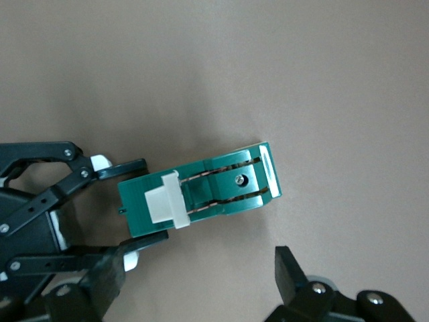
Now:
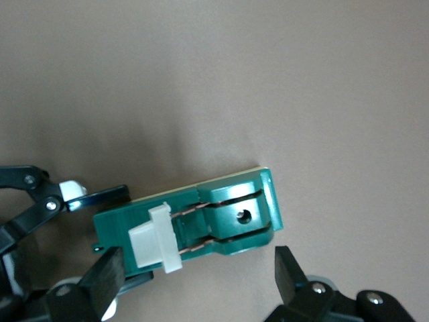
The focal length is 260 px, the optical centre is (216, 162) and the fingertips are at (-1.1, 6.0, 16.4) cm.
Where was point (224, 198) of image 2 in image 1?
[224, 165]
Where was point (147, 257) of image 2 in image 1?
[160, 215]
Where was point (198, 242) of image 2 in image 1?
[204, 205]
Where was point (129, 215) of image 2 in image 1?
[146, 182]
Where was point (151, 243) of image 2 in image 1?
[163, 203]
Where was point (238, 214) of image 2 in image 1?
[237, 178]
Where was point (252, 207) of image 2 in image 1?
[249, 173]
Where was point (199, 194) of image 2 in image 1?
[204, 163]
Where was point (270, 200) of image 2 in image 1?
[268, 170]
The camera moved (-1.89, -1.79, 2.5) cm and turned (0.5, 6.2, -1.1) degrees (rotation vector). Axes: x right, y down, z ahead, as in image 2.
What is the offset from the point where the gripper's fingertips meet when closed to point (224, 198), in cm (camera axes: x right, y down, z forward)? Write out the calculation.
In image 1: (224, 165)
Lens distortion: small
With the camera's turn undone = (224, 165) rotated by (-0.5, -6.2, 1.1) degrees = (196, 167)
Disparity in y = 167 - 198 = -31 px
Pixels from centre = 167 - 162 = 5 px
Depth = (focal length * move down - pixels from centre * move ahead) / disparity = (260 * (-1.79) - 5 * 2.5) / (-31) = (-465.4 - 12.5) / (-31) = -477.9 / (-31) = 15.4 cm
Right of the camera = (x - centre x) * depth / focal length = (224 - 216) * 15.4 / 260 = 0.5 cm
Down from the camera = (y - centre y) * depth / focal length = (198 - 162) * 15.4 / 260 = 2.1 cm
From the fingertips = (right, down, depth) - fingertips = (0.5, 2.1, 15.4) - (-1.1, 6.0, 16.4) = (1.6, -3.9, -1.0) cm
Between the fingers? no
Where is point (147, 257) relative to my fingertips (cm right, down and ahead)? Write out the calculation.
In image 1: (160, 215)
Lens distortion: small
With the camera's turn undone = (160, 215) rotated by (-0.5, -6.2, 1.1) degrees = (129, 218)
Disparity in y = 218 - 257 = -39 px
Pixels from centre = 218 - 162 = 56 px
Depth = (focal length * move down - pixels from centre * move ahead) / disparity = (260 * (-1.79) - 56 * 2.5) / (-39) = (-465.4 - 140) / (-39) = -605.4 / (-39) = 15.5 cm
Right of the camera = (x - centre x) * depth / focal length = (147 - 216) * 15.5 / 260 = -4.1 cm
Down from the camera = (y - centre y) * depth / focal length = (257 - 162) * 15.5 / 260 = 5.7 cm
From the fingertips = (right, down, depth) - fingertips = (-4.1, 5.7, 15.5) - (-1.1, 6.0, 16.4) = (-3.0, -0.3, -0.9) cm
Between the fingers? maybe
